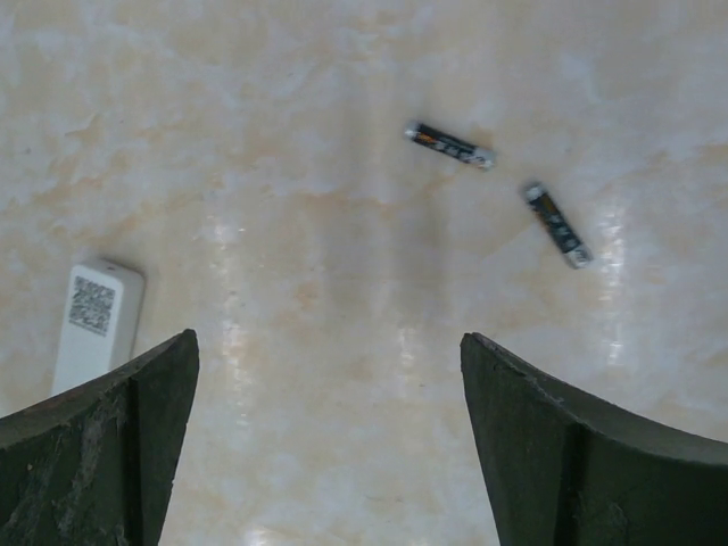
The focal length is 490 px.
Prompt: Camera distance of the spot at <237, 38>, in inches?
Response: The camera is 9.7 inches from the spot at <237, 38>.

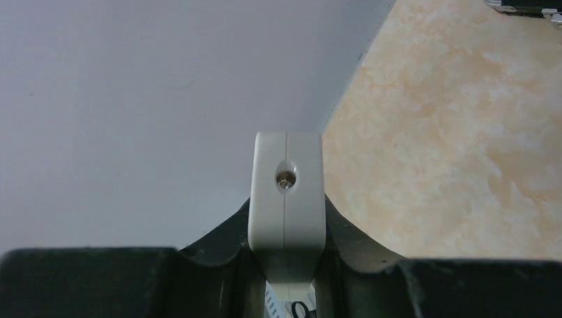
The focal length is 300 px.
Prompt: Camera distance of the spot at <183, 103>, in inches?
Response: The camera is 14.6 inches from the spot at <183, 103>.

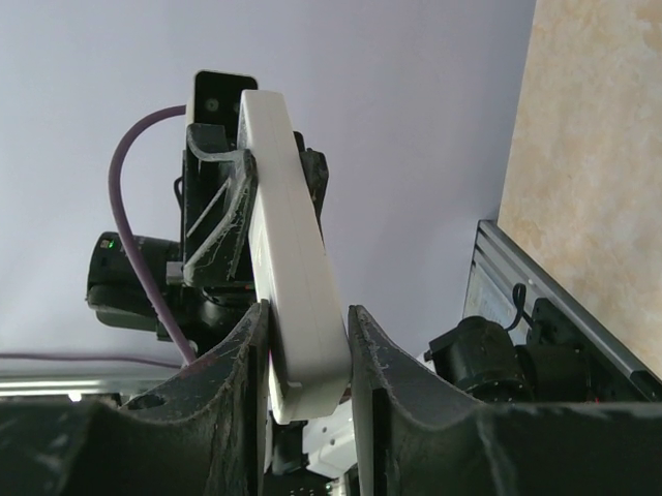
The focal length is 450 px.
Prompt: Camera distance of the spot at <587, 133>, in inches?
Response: The camera is 17.6 inches from the spot at <587, 133>.

